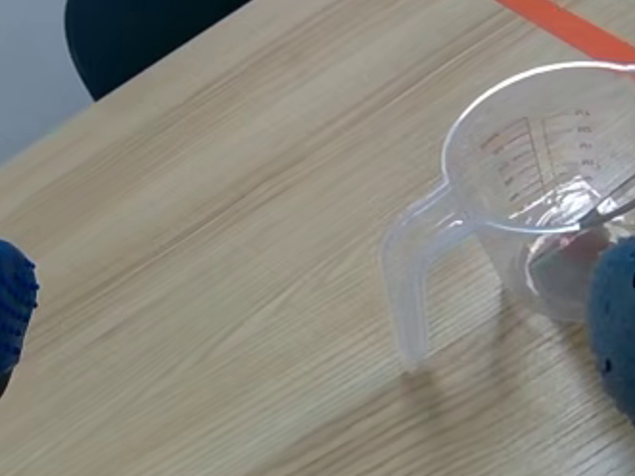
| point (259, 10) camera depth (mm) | 635 |
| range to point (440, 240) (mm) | 325 |
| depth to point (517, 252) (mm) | 311 |
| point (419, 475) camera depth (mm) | 333 |
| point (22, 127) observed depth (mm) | 927 |
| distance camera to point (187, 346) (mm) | 427 |
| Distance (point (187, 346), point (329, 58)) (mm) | 245 |
